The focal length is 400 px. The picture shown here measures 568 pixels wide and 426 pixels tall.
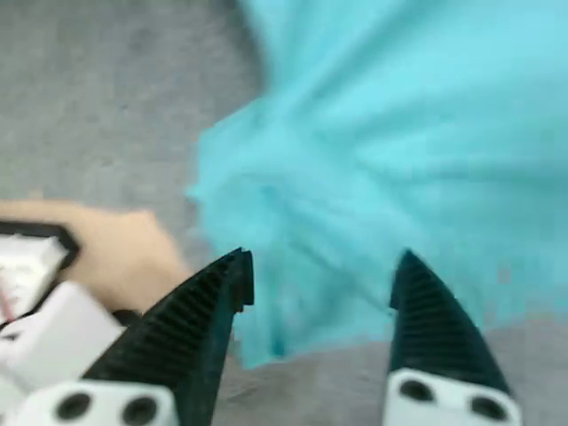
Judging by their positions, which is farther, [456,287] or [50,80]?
[456,287]

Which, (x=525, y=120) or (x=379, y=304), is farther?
(x=379, y=304)

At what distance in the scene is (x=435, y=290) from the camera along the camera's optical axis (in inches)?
4.21

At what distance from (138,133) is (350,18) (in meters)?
0.086

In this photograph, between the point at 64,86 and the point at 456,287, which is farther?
the point at 456,287

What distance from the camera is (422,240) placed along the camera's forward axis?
6.70 inches

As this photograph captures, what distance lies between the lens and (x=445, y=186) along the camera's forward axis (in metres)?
0.161

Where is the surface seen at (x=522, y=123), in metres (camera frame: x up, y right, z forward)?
(0.031, 0.089, 0.148)

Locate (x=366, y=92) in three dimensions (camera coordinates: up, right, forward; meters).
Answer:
(0.041, 0.032, 0.144)

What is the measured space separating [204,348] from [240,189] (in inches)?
3.15

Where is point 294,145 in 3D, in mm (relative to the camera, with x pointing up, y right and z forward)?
(23, 6, 151)

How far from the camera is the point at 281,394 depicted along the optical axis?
0.220 metres

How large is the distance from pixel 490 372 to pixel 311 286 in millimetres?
104

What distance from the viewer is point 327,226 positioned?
0.167 m

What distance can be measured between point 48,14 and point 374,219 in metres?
0.138

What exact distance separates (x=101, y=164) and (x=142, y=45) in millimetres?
49

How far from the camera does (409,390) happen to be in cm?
7.7

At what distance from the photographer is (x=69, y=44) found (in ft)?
0.456

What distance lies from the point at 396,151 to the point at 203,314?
3.83 inches

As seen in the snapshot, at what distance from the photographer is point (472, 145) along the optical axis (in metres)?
0.153

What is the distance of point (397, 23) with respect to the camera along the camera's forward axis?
13.4cm
